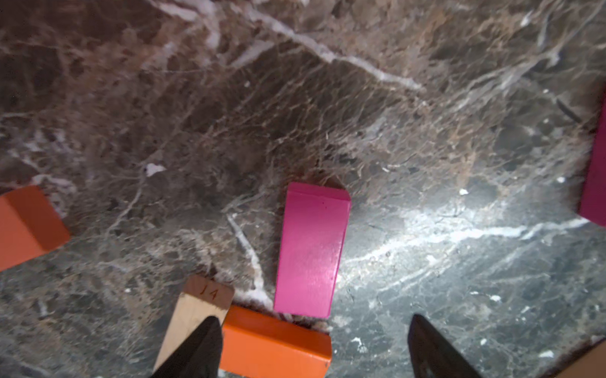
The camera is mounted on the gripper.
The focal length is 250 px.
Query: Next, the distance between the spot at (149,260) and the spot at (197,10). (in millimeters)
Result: 116
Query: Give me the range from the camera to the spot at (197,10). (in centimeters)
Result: 10.5
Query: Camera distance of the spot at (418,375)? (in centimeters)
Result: 8.8
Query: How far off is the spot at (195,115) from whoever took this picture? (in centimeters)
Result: 11.7
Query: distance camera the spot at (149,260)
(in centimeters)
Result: 14.0
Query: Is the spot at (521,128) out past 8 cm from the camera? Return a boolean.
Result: true
